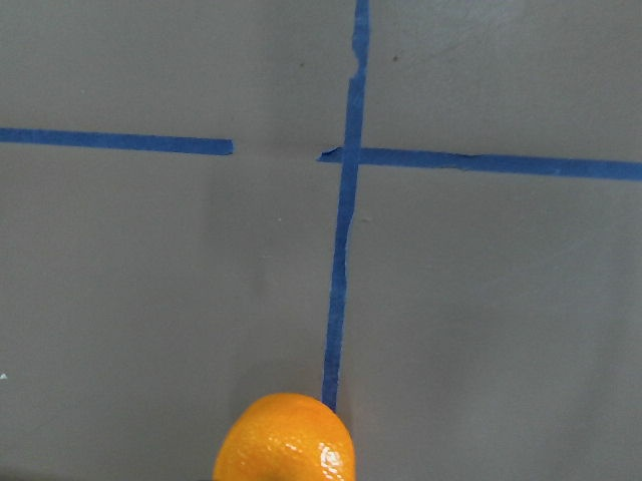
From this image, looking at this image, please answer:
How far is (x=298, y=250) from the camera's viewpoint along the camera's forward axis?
27.7cm

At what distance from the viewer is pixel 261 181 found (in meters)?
0.280

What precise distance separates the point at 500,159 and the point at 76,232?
0.265m

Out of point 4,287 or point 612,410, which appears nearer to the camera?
point 612,410

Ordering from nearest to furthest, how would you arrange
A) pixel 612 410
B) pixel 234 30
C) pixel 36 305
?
1. pixel 612 410
2. pixel 234 30
3. pixel 36 305

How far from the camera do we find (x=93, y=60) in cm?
29.9

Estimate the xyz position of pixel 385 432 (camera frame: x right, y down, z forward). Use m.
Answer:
(0.037, 0.112, 0.269)

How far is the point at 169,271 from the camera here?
29.0 centimetres

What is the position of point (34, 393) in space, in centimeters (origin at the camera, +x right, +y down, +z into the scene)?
(-19.0, 10.2, 30.6)

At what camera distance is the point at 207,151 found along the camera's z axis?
0.938 feet

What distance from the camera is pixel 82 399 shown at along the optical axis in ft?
0.984

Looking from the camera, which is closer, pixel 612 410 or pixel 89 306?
pixel 612 410

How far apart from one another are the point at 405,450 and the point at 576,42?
24.7cm

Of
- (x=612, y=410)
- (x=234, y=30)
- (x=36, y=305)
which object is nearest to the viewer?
(x=612, y=410)

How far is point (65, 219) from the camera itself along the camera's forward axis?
0.302 meters

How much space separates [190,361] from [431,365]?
147 millimetres

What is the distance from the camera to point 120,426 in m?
0.296

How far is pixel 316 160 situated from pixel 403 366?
13.0 cm

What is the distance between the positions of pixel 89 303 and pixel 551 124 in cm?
29.8

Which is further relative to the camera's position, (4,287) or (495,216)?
(4,287)

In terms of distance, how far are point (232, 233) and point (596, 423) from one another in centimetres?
23.1

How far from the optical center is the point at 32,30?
1.004 ft

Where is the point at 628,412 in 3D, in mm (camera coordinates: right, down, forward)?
(165, 94, 249)
